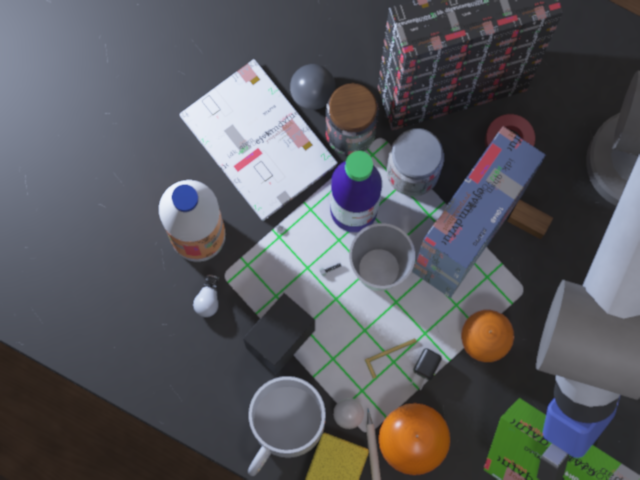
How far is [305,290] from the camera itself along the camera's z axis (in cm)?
193.4

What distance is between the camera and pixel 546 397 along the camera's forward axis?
1910 mm

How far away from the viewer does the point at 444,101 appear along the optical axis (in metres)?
1.913

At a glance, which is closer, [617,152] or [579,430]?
[579,430]

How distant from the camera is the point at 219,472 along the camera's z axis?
8.950ft

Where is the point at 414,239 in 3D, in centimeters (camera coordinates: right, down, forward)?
(11.8, -0.1, 194.7)

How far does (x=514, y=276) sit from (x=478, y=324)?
0.337ft

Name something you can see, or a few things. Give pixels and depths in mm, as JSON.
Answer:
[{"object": "book", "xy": [258, 140], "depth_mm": 1960}, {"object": "box", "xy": [460, 54], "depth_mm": 1736}]

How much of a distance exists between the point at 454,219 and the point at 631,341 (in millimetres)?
312

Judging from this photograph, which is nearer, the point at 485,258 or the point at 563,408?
the point at 563,408

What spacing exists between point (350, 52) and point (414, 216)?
0.229m

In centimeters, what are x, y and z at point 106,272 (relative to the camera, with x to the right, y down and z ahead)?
(-26.6, 4.0, 193.8)

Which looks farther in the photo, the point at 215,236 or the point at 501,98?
the point at 501,98

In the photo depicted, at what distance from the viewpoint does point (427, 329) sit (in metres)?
1.925

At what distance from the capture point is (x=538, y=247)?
1.947 metres

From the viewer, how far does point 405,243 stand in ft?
6.136

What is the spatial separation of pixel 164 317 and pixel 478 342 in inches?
15.27

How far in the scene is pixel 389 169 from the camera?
1913 millimetres
